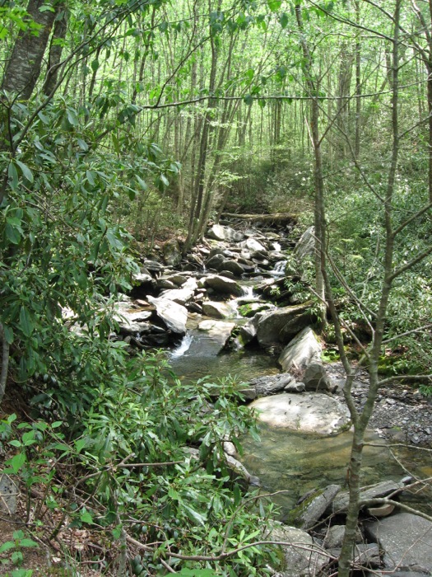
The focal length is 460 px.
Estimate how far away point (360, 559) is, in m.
3.371
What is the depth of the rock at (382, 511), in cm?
393.0
